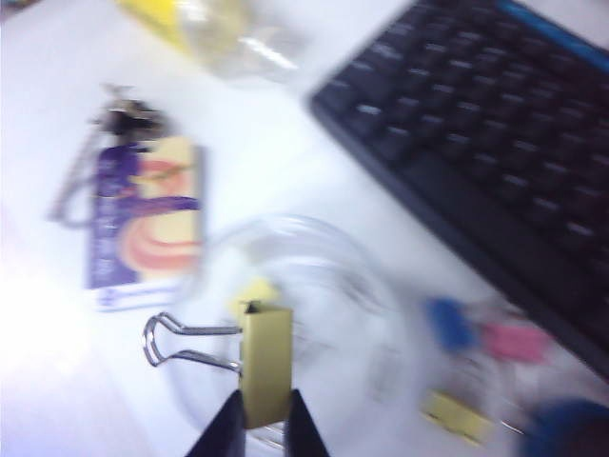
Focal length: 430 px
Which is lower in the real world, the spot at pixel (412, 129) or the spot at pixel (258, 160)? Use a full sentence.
The one that's lower is the spot at pixel (258, 160).

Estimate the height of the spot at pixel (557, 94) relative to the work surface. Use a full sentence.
The spot at pixel (557, 94) is 2.9 cm above the work surface.

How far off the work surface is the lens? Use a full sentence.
The lens's height over the work surface is 23.8 cm.

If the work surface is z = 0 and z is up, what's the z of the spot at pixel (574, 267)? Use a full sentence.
Relative to the work surface, the height of the spot at pixel (574, 267) is 2.2 cm.

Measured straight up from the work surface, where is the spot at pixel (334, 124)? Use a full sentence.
Measured up from the work surface, the spot at pixel (334, 124) is at 1.6 cm.

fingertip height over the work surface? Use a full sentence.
The fingertips are 13.8 cm off the work surface.

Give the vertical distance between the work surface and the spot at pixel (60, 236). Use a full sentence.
Measured up from the work surface, the spot at pixel (60, 236) is at 0.0 cm.

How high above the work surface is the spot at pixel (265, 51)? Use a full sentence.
Relative to the work surface, the height of the spot at pixel (265, 51) is 3.6 cm.

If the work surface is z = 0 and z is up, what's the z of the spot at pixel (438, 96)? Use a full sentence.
Measured up from the work surface, the spot at pixel (438, 96) is at 2.5 cm.

